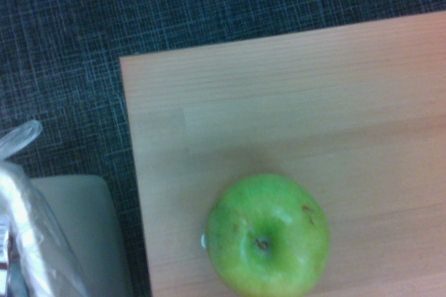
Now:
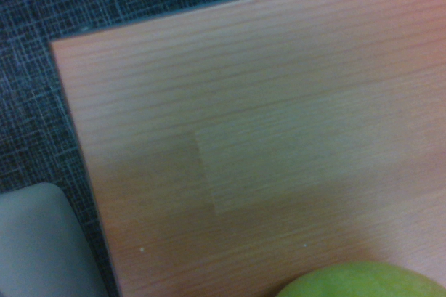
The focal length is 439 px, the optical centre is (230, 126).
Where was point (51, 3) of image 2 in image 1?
[118, 38]
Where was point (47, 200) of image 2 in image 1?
[95, 184]
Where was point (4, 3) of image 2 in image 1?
[84, 34]
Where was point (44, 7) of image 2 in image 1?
[113, 40]
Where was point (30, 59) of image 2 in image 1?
[97, 78]
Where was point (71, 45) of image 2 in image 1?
[129, 61]
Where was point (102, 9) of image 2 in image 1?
[156, 46]
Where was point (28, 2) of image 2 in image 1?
[101, 35]
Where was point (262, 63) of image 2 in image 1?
[221, 78]
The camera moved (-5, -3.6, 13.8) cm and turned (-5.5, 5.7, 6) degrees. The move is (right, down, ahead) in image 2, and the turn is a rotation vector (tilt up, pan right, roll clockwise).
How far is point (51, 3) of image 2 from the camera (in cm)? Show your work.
In image 1: (118, 38)
Lens distortion: small
Without the rotation = (118, 38) rotated by (5.5, -5.7, -6) degrees = (55, 5)
Parallax in x = 55 - 51 = 4 px, too small to triangulate
Depth by eye ≈ 56.6 cm
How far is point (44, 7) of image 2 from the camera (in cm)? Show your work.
In image 1: (113, 40)
Lens distortion: small
Without the rotation = (113, 40) rotated by (5.5, -5.7, -6) degrees = (50, 8)
Parallax in x = 50 - 44 = 6 px, too small to triangulate
Depth by eye ≈ 56.5 cm
